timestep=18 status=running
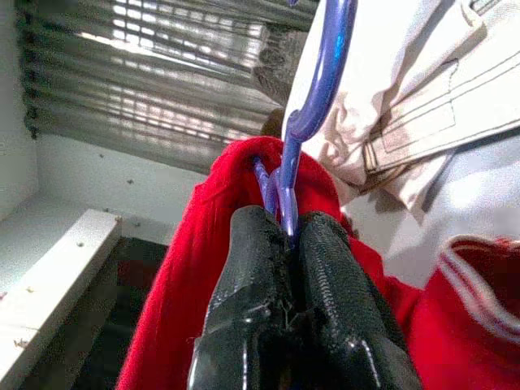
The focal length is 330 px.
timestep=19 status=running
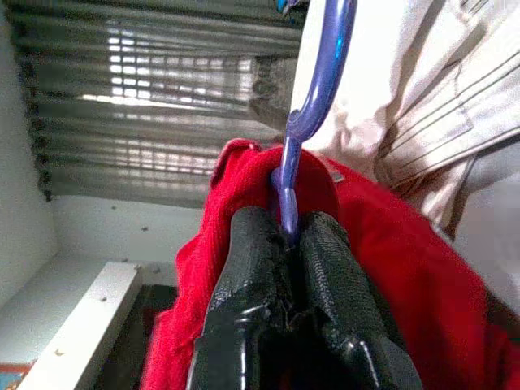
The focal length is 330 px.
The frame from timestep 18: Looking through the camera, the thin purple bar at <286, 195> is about 9.4 centimeters away.
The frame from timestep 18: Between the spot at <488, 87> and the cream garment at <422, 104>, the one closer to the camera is the spot at <488, 87>.
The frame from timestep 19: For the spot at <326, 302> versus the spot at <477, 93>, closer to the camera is the spot at <326, 302>.
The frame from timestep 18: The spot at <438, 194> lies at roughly 22.8 centimeters from the camera.
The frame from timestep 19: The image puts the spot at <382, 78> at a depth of 21.5 centimeters.
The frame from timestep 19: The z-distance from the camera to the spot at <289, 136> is 8.7 centimeters.
